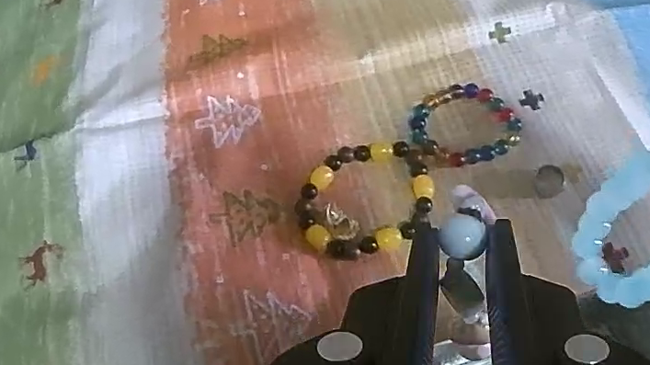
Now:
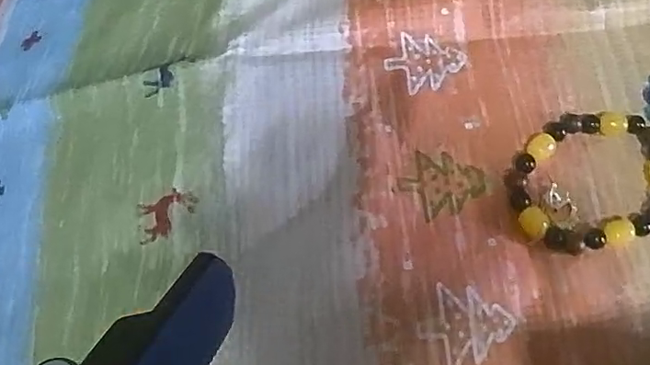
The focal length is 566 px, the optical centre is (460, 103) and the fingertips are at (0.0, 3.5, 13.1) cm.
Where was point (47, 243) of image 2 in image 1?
out of view
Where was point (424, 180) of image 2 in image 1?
[231, 214]
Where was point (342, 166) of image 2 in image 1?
[168, 211]
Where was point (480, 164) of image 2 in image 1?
[274, 197]
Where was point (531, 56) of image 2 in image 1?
[313, 104]
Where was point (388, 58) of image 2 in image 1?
[198, 119]
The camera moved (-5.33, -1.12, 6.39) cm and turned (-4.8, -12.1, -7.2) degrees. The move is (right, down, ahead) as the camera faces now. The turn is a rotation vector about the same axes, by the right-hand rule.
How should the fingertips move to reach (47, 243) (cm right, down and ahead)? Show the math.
Match in image 1: out of view, so can't triangulate
Depth ~ 23.6 cm
Right of the camera ~ -22.1 cm
Down from the camera ~ 7.5 cm
From the fingertips = (right, down, depth) - fingertips = (-22.1, 7.5, 23.6) - (0.0, 3.5, 13.1) = (-22.1, 4.0, 10.5) cm
Would the fingertips close on that exact spot? no
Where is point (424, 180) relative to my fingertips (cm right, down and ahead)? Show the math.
Match in image 1: (231, 214)
Lens distortion: too large to triangulate
Depth ~ 25.9 cm
Right of the camera = (x - centre x) * depth / focal length = (424 - 460) * 25.9 / 566 = -1.6 cm
Down from the camera = (y - centre y) * depth / focal length = (180 - 103) * 25.9 / 566 = 3.5 cm
From the fingertips = (right, down, depth) - fingertips = (-1.6, 3.5, 25.9) - (0.0, 3.5, 13.1) = (-1.6, 0.0, 12.8) cm
Would the fingertips close on that exact spot? no
